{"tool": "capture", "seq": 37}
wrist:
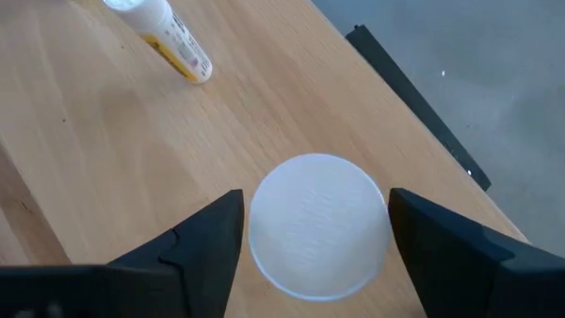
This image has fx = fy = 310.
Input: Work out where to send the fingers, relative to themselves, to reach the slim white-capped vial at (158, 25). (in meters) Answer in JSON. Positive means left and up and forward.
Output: {"left_m": 0.063, "up_m": 0.059, "forward_m": 0.034}
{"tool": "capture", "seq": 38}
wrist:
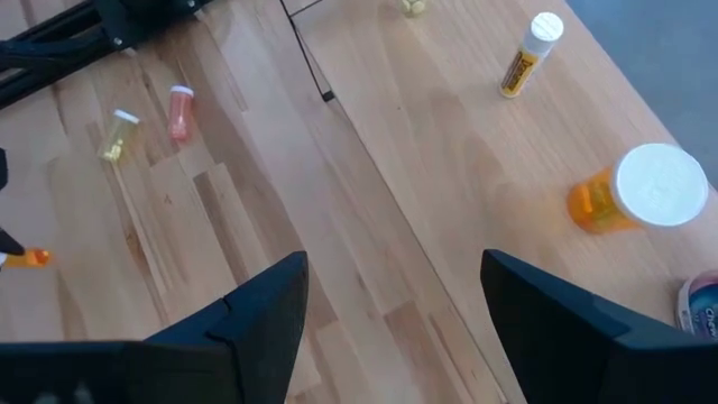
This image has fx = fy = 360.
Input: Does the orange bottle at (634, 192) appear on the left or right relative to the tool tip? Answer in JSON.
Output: {"value": "right"}
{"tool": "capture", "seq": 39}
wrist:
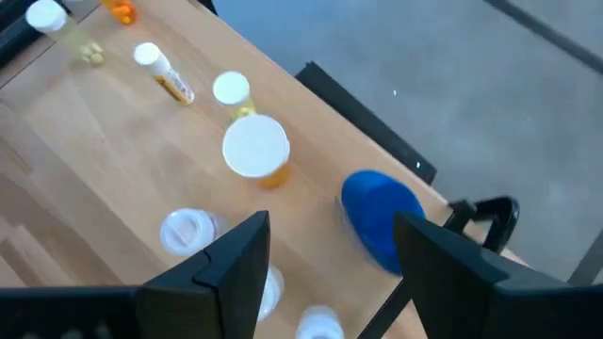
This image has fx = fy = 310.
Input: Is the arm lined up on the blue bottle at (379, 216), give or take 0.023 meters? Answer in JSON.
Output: {"value": false}
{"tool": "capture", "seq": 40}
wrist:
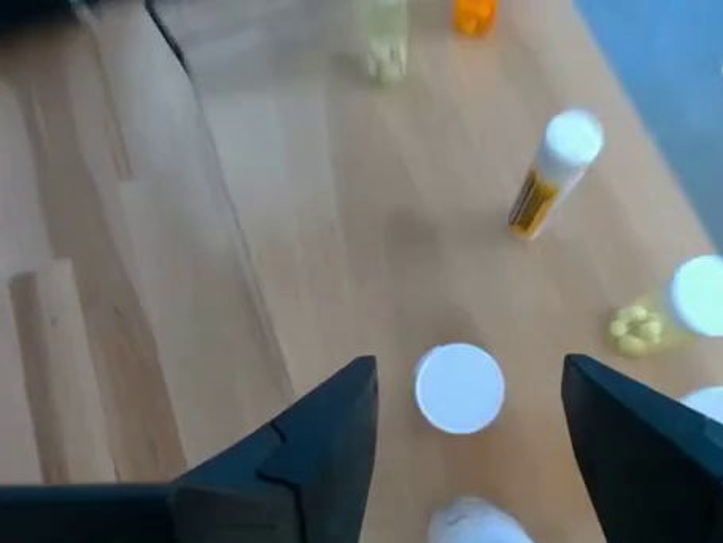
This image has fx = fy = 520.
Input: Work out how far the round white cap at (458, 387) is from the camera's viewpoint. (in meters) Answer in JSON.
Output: {"value_m": 0.151}
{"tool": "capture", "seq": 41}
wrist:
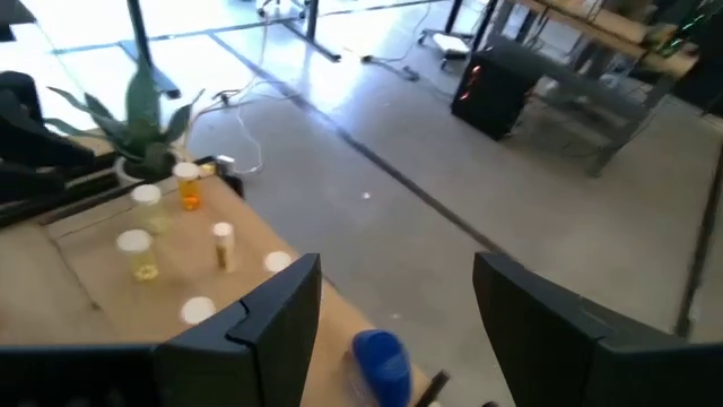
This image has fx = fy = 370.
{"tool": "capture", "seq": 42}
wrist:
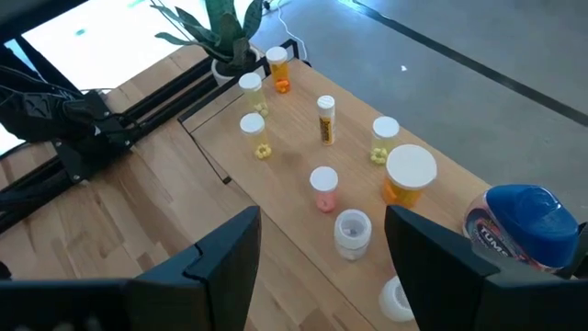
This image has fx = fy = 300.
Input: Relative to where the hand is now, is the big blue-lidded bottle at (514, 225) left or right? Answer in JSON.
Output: {"value": "right"}
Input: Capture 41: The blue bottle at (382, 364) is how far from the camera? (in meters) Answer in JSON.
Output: {"value_m": 0.294}
